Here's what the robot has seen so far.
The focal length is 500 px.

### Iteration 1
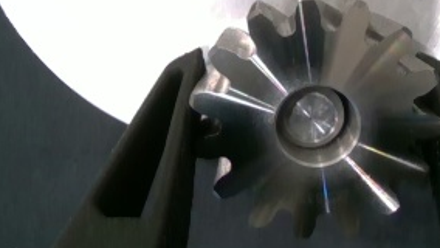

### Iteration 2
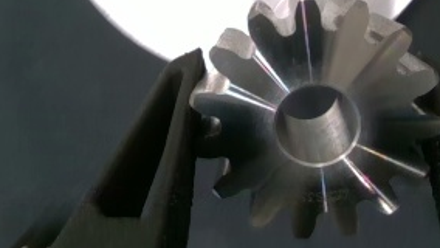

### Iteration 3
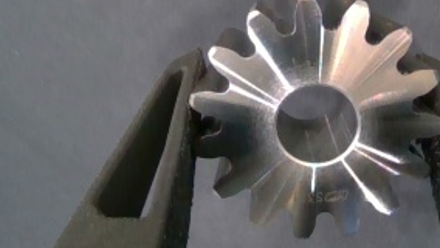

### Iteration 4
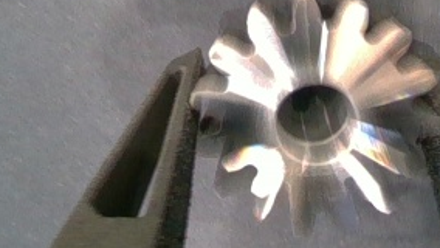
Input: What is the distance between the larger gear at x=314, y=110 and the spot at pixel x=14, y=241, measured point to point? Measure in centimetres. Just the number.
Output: 11.5
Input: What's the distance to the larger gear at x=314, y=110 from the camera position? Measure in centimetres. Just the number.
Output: 11.4
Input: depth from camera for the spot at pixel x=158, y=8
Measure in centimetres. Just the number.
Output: 13.3
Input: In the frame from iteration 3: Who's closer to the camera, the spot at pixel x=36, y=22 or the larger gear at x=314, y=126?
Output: larger gear at x=314, y=126
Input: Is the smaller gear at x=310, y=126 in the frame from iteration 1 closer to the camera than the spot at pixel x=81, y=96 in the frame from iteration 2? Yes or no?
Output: Yes
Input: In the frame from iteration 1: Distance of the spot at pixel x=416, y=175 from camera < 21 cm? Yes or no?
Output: Yes
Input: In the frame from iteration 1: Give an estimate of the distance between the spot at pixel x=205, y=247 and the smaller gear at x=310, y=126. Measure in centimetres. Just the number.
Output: 7.2
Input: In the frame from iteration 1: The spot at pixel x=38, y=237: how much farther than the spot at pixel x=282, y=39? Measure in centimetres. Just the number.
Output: 6.5
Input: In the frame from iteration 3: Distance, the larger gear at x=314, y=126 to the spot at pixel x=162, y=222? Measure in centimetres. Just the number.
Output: 4.4
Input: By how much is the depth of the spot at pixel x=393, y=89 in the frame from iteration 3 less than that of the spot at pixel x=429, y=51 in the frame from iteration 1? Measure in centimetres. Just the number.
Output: 2.9
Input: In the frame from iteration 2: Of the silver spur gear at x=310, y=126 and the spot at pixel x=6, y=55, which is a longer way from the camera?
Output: spot at pixel x=6, y=55
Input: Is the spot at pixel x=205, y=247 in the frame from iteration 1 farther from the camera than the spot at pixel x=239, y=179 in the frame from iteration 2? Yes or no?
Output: Yes
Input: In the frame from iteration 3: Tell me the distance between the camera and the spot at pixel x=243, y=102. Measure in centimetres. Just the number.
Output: 9.9
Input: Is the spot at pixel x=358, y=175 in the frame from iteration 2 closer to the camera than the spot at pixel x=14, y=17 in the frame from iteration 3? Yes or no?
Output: Yes
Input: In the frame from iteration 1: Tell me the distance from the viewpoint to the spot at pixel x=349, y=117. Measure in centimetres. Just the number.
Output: 9.8
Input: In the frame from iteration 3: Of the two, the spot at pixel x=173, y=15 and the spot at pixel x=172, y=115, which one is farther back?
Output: spot at pixel x=173, y=15
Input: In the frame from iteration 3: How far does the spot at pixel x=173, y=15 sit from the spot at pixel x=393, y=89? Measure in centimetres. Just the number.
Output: 9.4
